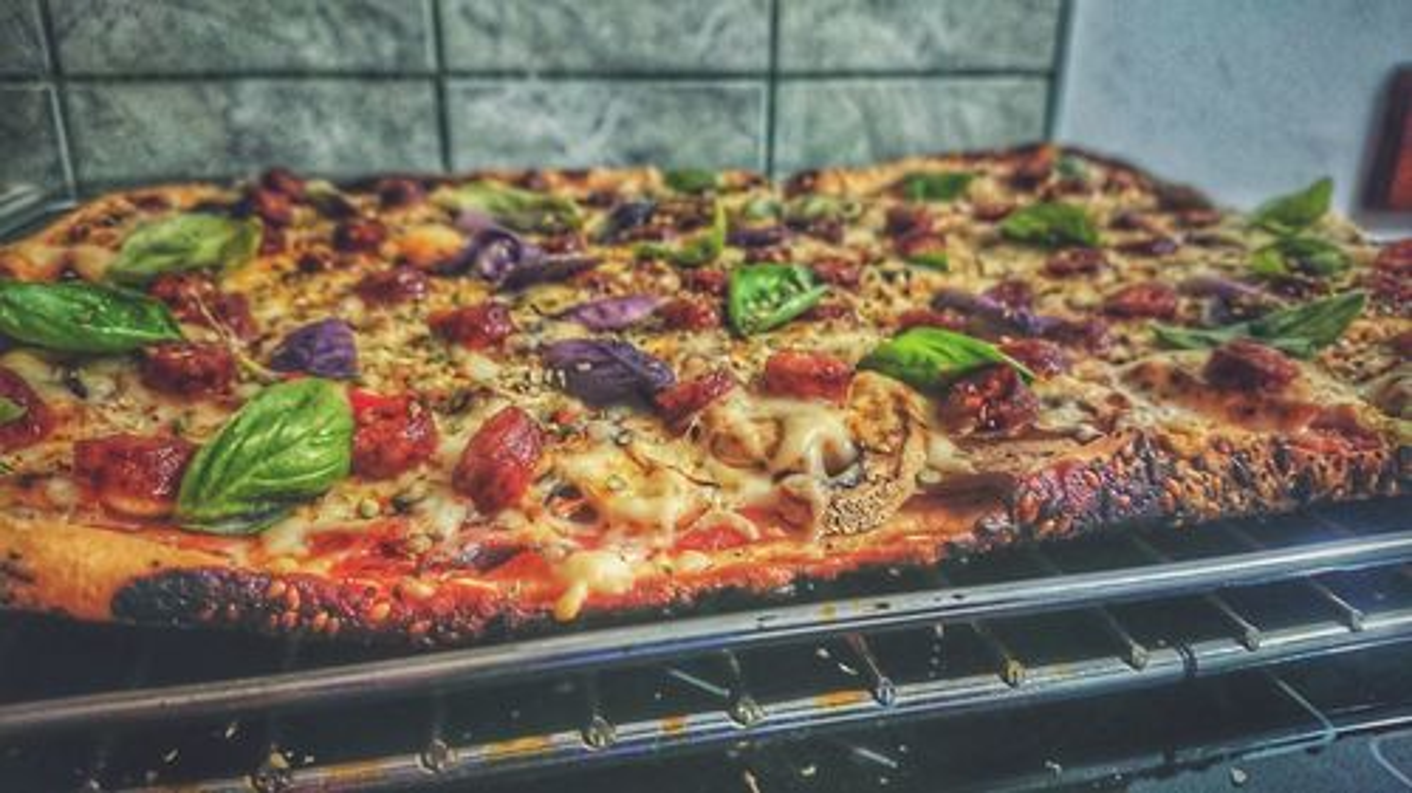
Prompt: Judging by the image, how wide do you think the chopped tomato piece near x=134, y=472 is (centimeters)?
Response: 2.1 cm

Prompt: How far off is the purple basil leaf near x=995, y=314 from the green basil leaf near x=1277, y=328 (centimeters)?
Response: 9.0 cm

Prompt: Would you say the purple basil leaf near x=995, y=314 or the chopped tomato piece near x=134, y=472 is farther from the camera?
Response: the purple basil leaf

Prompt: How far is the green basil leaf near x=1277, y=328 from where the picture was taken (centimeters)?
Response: 49.1 cm

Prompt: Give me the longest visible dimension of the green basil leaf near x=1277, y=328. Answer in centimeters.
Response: 6.6 cm

